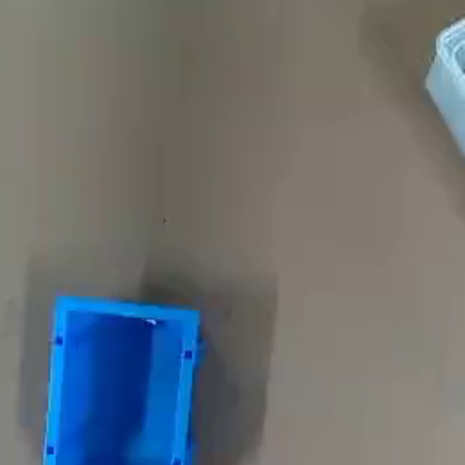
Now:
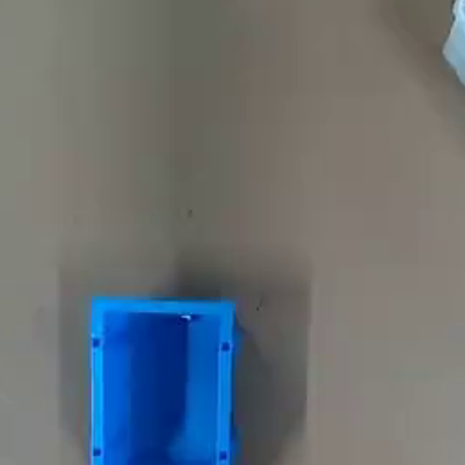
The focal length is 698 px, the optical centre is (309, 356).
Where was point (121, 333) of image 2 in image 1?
[84, 333]
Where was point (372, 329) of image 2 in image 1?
[336, 348]
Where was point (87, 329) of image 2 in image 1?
[50, 327]
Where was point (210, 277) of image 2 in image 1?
[179, 284]
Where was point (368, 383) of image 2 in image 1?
[328, 401]
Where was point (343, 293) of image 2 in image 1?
[310, 310]
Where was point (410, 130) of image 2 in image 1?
[387, 156]
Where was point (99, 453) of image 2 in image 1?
[52, 452]
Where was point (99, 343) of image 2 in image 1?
[61, 342]
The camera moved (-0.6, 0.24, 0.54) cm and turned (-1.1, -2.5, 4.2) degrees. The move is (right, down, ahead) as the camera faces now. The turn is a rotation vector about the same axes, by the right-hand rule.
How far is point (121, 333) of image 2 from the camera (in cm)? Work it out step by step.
Same point in image 1: (84, 333)
Lens distortion: small
Corrected for the turn = (84, 333) rotated by (1.1, 2.5, -4.2) degrees = (115, 335)
Disparity in x = 115 - 121 = -6 px, too small to triangulate
Depth by eye: about 57.7 cm
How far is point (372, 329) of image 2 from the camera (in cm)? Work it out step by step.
Same point in image 1: (336, 348)
Lens distortion: small
Corrected for the turn = (336, 348) rotated by (1.1, 2.5, -4.2) degrees = (365, 331)
Disparity in x = 365 - 372 = -7 px, too small to triangulate
Depth by eye: about 62.5 cm
